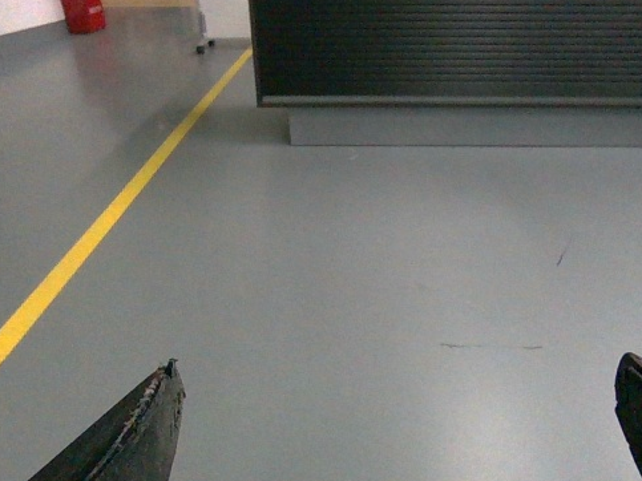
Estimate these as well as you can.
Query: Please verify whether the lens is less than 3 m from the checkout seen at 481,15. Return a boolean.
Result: True
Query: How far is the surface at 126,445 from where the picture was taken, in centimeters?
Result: Roughly 7.9 cm.
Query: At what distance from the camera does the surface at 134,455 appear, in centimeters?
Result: I'd say 8.1 cm.
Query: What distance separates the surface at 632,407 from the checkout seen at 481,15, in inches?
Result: Around 69.3 in.
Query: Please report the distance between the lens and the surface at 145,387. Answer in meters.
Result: Depth: 0.090 m.
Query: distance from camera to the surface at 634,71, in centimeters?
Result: I'd say 165.8 cm.
